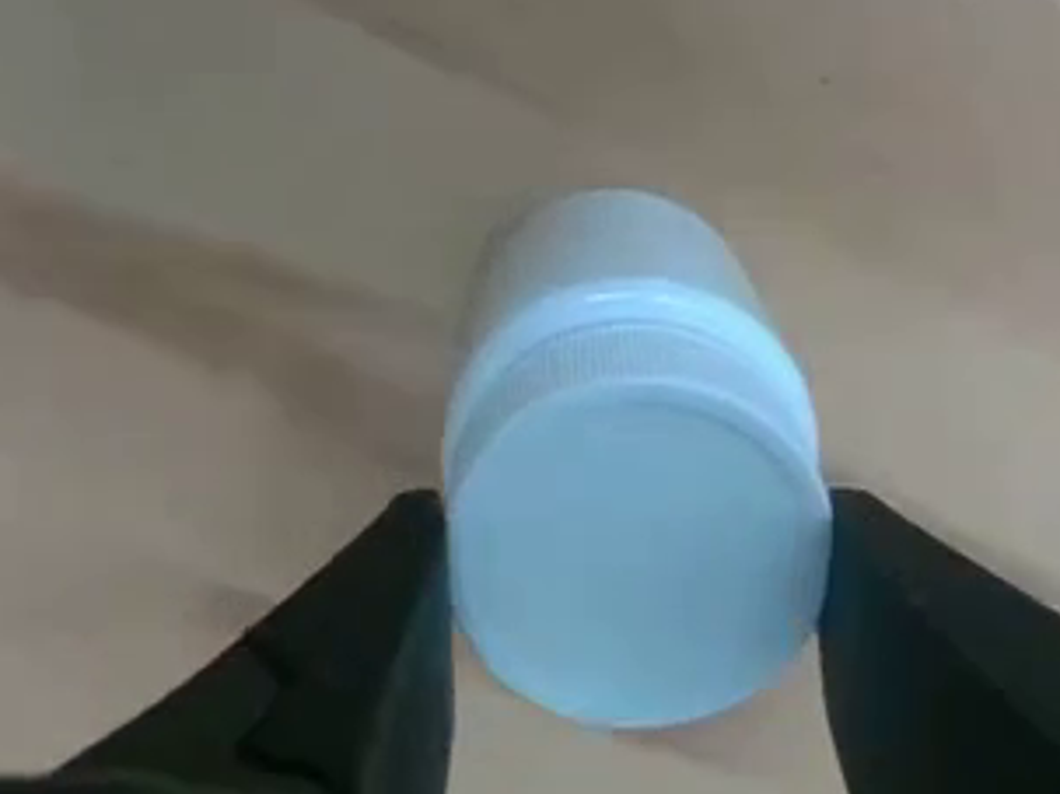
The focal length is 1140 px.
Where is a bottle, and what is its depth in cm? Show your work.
Pixel: (627, 498)
Edges: (446, 471), (816, 446)
Size in the image = √((816 − 446)² + (471 − 446)²) = 371 px
Real size ≈ 3.3 cm
Distance from the camera = focal length × real size / size in the image = 1140 × 3.3 / 371 = 10.1 cm
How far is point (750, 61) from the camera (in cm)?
15.6
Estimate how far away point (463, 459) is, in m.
0.101
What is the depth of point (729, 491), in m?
0.099
